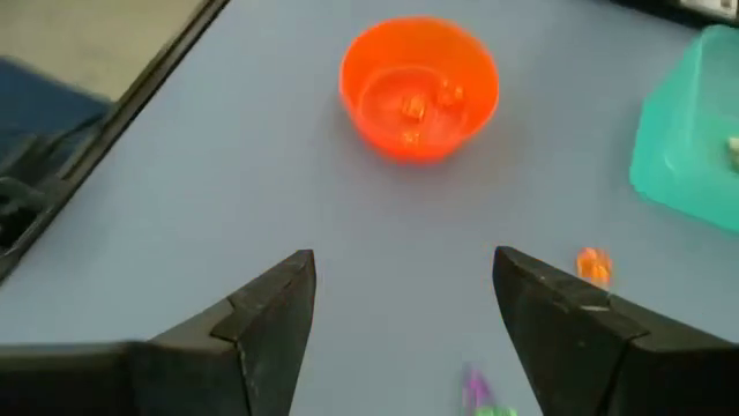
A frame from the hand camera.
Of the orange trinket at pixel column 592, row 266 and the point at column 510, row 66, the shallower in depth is the orange trinket at pixel column 592, row 266.
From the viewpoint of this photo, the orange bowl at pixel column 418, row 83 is 13 in away.
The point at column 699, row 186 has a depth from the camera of 10 in.
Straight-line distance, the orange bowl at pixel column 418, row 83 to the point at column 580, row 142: 6 in.
